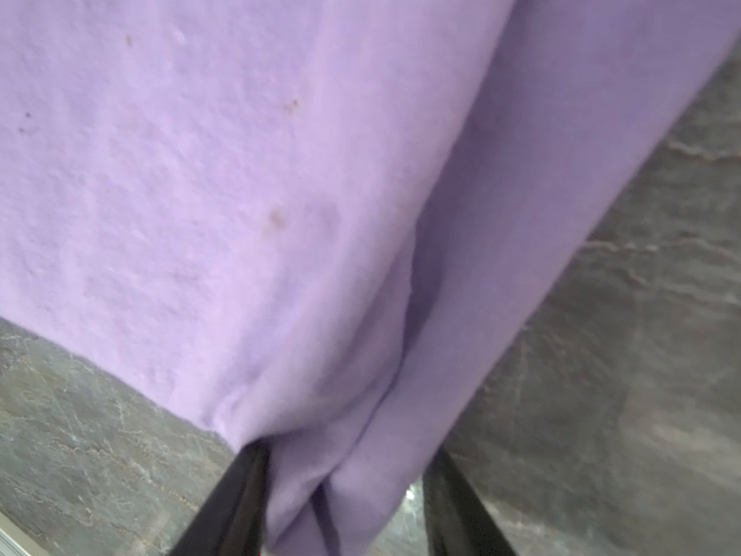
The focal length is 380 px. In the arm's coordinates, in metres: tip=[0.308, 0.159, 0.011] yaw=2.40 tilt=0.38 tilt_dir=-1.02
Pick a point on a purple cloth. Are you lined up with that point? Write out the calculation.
Purple cloth: at (319, 511)
Going straight down, the gripper lands at: (343, 466)
Error right in the image ≈ -0.003 m
Error up in the image ≈ -0.008 m
Image right, in the arm's axes = (cos(yaw), sin(yaw)) = (cos(2.40), sin(2.40)) = (-0.737, 0.675)
Image up, in the arm's axes = (-sin(yaw), cos(yaw)) = (-0.675, -0.737)
Move = error right · image right + error up · image up = -0.003 · (-0.737, 0.675) + (-0.008) · (-0.675, -0.737) = (0.008, 0.004) m
Target = tip + move = (0.308, 0.159) + (0.008, 0.004) = (0.316, 0.163) m
Distance to move = √(0.008² + 0.004²) = 0.009 m
Lined up (within 0.02 m)? 0.009 < 0.02, so yes
